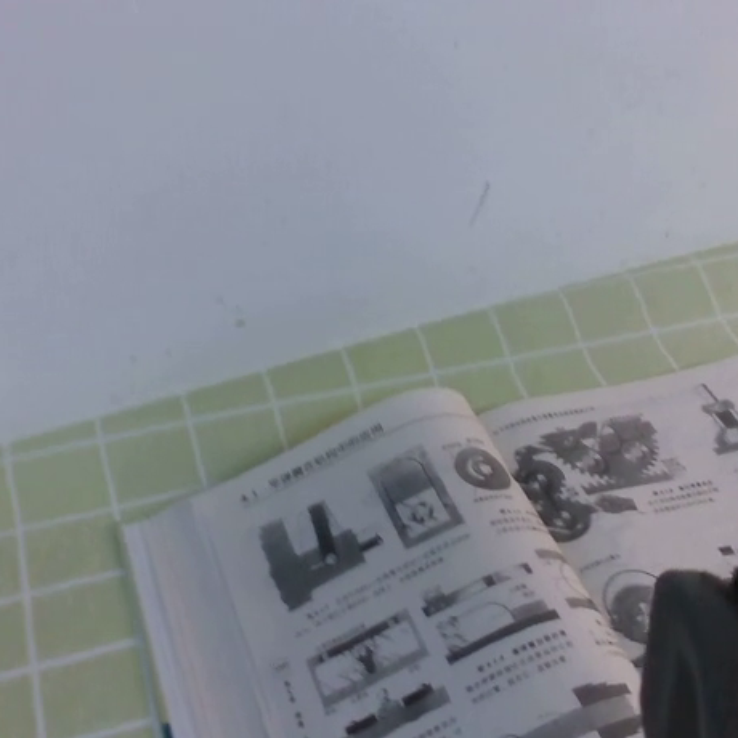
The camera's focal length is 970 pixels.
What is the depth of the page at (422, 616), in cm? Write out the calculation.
Actual size ≈ 16.0 cm
Endpoints: (252, 676), (567, 566)
Size in the image = √((567 - 252)² + (676 - 566)²) = 334 px
Depth = focal length × actual size / size in the image = 970 × 16.0 / 334 = 46.5 cm
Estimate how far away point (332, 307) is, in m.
0.615
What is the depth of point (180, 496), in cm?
55.9
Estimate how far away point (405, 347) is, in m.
0.650
